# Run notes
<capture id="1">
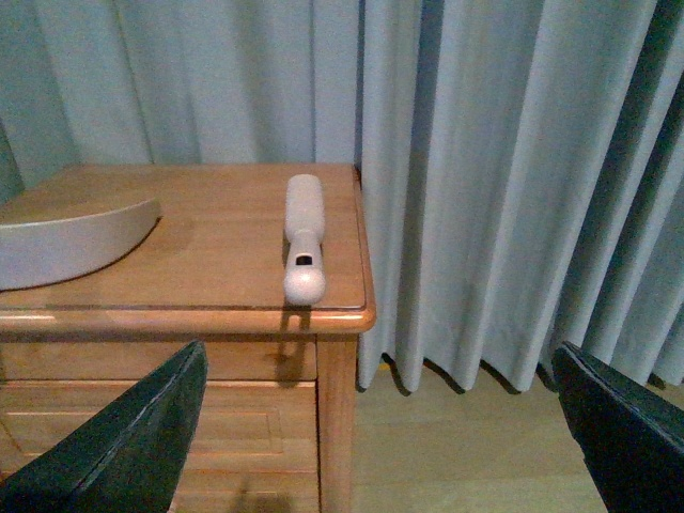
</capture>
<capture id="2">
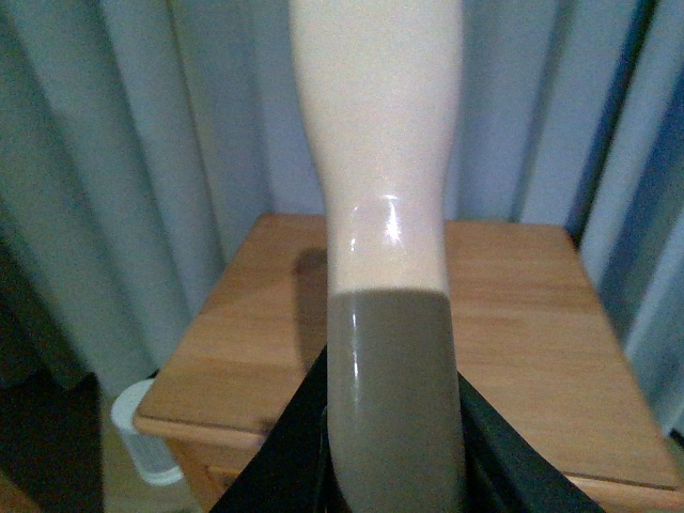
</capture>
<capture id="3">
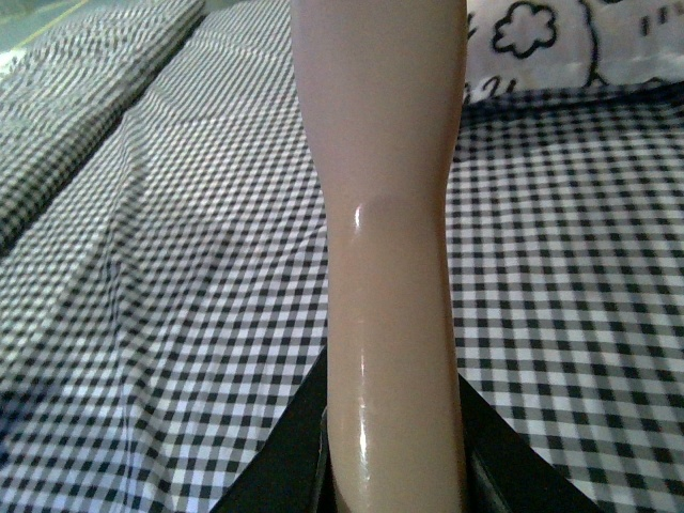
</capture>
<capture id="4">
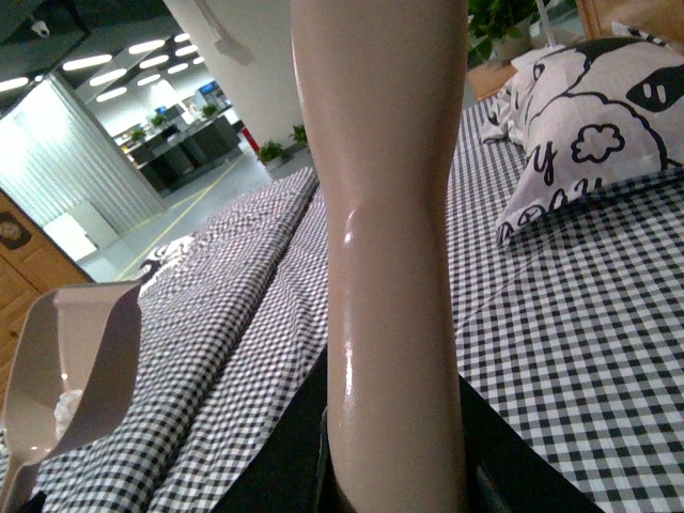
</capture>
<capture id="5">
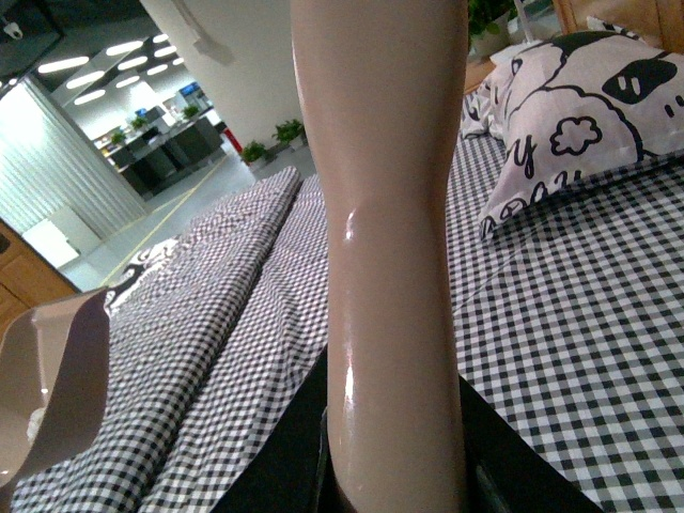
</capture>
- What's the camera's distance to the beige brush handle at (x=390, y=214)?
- About 3.0 inches
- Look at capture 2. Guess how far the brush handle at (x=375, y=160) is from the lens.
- About 3.3 inches
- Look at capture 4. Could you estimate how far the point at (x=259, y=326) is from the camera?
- About 38.2 inches
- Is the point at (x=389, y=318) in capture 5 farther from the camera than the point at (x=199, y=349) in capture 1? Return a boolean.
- False
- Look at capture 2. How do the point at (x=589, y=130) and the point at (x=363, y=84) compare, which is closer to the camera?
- The point at (x=363, y=84)
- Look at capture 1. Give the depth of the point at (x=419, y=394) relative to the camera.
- About 38.7 inches
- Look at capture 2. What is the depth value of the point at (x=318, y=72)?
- About 3.6 inches
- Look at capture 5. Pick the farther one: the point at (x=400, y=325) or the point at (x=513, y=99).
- The point at (x=513, y=99)
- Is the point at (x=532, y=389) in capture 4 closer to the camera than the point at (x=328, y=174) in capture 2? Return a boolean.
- False
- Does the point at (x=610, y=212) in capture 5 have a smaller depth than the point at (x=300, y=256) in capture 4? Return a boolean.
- True
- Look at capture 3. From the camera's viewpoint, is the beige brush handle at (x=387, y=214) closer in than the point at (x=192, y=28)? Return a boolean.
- True
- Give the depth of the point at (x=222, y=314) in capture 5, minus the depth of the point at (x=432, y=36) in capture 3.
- 35.3 inches
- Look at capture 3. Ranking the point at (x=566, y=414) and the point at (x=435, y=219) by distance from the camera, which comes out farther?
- The point at (x=566, y=414)
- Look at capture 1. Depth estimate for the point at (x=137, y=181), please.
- About 26.4 inches
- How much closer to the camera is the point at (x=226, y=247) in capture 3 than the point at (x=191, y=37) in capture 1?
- 3.4 inches
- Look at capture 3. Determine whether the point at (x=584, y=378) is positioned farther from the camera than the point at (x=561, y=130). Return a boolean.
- False
